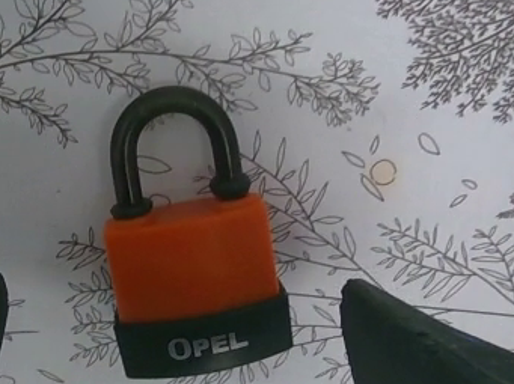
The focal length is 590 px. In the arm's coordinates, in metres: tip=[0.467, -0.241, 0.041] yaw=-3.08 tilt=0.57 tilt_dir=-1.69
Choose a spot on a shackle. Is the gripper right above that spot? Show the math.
Shackle: pixel (229, 184)
Spot straight below the gripper: (171, 292)
Gap right in the picture ≈ 0.016 m
Gap up in the picture ≈ 0.026 m
Picture right, in the arm's axes = (cos(yaw), sin(yaw)) = (cos(-3.08), sin(-3.08)) = (-0.998, -0.062)
Picture up, in the arm's axes = (-sin(yaw), cos(yaw)) = (0.062, -0.998)
Move = gap right × picture right + gap up × picture up = 0.016 × (-0.998, -0.062) + 0.026 × (0.062, -0.998) = (-0.014, -0.027) m
Target = tip + move = (0.467, -0.241) + (-0.014, -0.027) = (0.453, -0.268) m
Length of the move = √((-0.014)² + (-0.027)²) = 0.030 m
Lined up (within 0.02 m)? 0.030 ≥ 0.02, so no
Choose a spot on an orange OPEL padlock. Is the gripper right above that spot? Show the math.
Orange OPEL padlock: pixel (199, 294)
Spot straight below the gripper: (171, 292)
Gap right in the picture ≈ 0.007 m
Gap up in the picture ≈ 0.001 m
Picture right, in the arm's axes = (cos(yaw), sin(yaw)) = (cos(-3.08), sin(-3.08)) = (-0.998, -0.062)
Picture up, in the arm's axes = (-sin(yaw), cos(yaw)) = (0.062, -0.998)
Move = gap right × picture right + gap up × picture up = 0.007 × (-0.998, -0.062) + 0.001 × (0.062, -0.998) = (-0.007, -0.001) m
Target = tip + move = (0.467, -0.241) + (-0.007, -0.001) = (0.460, -0.242) m
Length of the move = √((-0.007)² + (-0.001)²) = 0.007 m
Lined up (within 0.02 m)? 0.007 < 0.02, so yes
